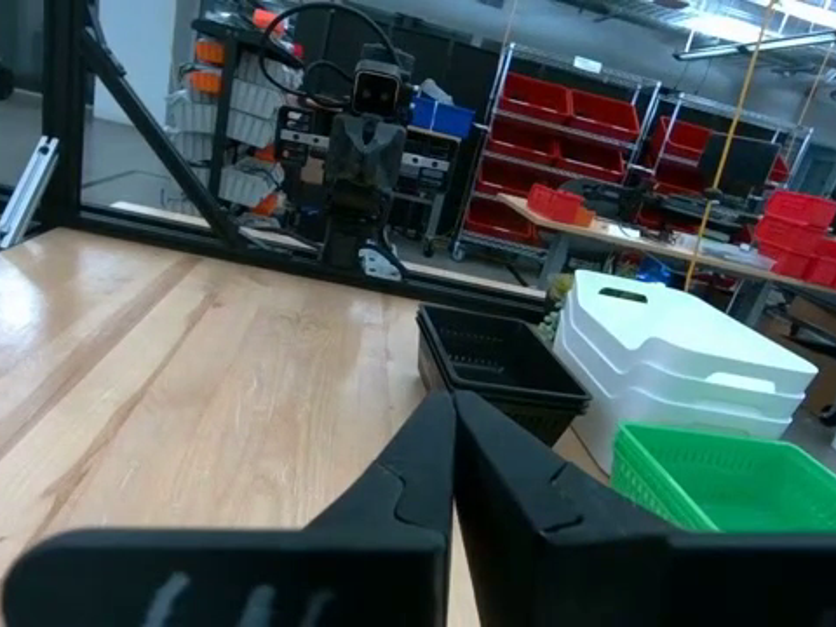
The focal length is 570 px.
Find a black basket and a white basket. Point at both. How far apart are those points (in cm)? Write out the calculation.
Black basket: pixel (486, 356), depth: about 54.6 cm
White basket: pixel (660, 331), depth: about 42.1 cm
Offset in the image plane: about 11.3 cm
Depth offset = 54.6 - 42.1 = 12.5 cm
Distance = sqrt(offset in the image plane^2 + depth offset^2) = sqrt(11.3^2 + 12.5^2) = 16.9 cm
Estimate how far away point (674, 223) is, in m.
3.53
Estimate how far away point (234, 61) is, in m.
2.33
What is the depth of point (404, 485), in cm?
6.8
